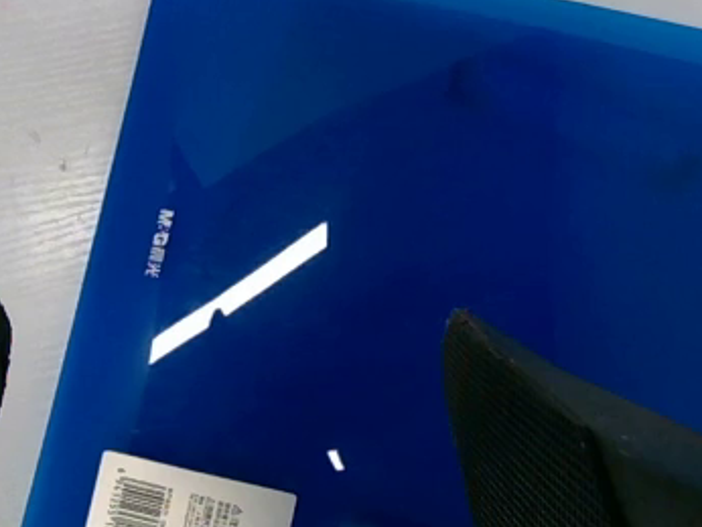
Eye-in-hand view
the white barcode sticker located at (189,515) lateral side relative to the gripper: Left.
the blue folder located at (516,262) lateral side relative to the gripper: Right.
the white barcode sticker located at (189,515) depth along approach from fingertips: 0.7 inches.
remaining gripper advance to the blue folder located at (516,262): 3.7 inches.
